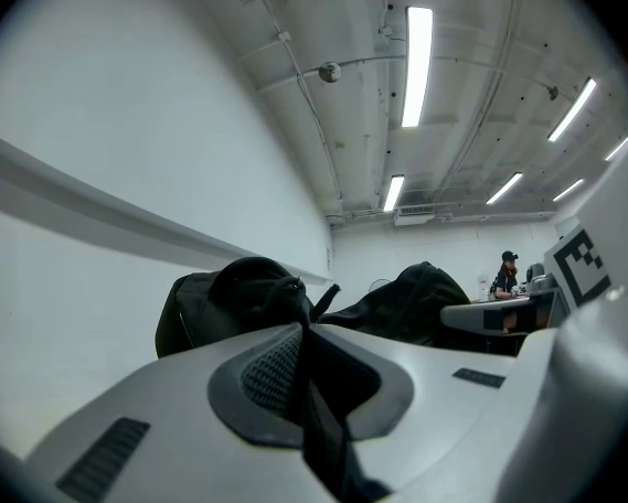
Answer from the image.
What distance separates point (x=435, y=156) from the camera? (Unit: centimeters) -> 231.0
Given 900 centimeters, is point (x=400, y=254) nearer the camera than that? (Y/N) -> Y
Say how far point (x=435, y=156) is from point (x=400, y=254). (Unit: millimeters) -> 2339
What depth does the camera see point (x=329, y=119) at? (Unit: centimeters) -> 175.2
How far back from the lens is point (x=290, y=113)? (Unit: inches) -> 59.1
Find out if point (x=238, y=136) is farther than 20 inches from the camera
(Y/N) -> Y
